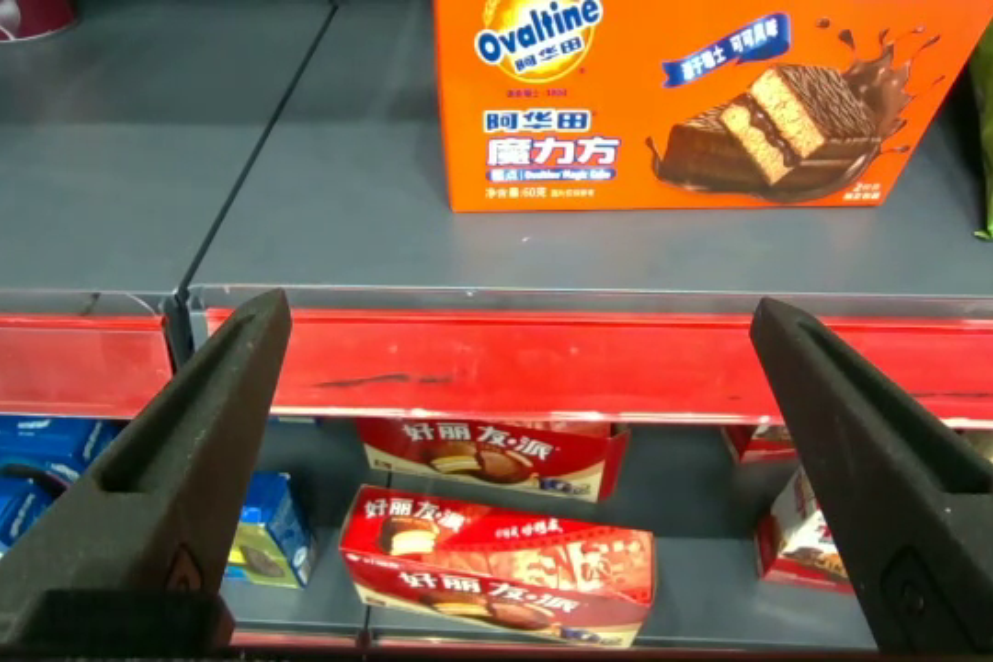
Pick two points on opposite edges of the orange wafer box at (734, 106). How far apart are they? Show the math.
True size ≈ 17.6 cm
Edges: (440, 106), (938, 106)
Apparent size = 938 − 440 = 498 px
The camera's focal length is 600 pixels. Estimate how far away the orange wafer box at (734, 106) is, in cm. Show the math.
Distance from the camera = focal length × true size / apparent size = 600 × 17.6 / 498 = 21.2 cm
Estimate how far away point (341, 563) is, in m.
0.582
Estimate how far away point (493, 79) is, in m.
0.208
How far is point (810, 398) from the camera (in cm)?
10.1
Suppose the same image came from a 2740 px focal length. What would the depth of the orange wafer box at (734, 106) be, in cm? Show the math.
Distance from the camera = focal length × true size / apparent size = 2740 × 17.6 / 498 = 96.8 cm
